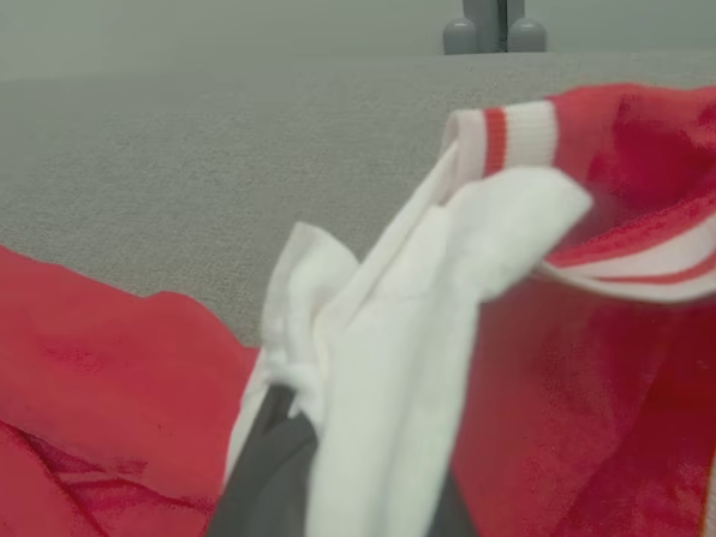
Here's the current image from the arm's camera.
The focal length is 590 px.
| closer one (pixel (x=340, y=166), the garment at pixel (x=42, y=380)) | the garment at pixel (x=42, y=380) |
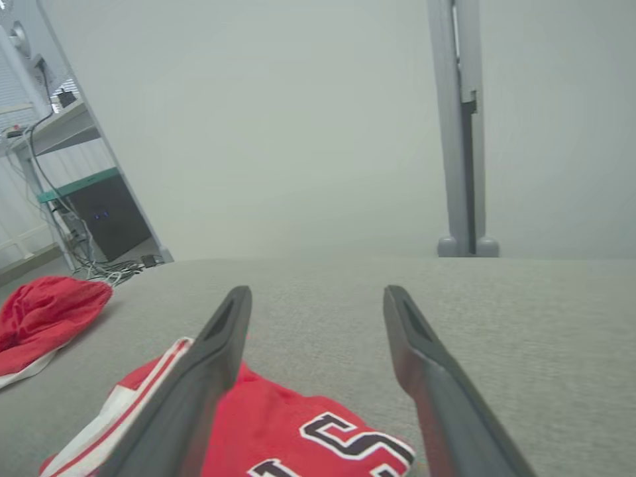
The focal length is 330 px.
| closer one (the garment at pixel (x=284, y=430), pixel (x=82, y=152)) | the garment at pixel (x=284, y=430) |
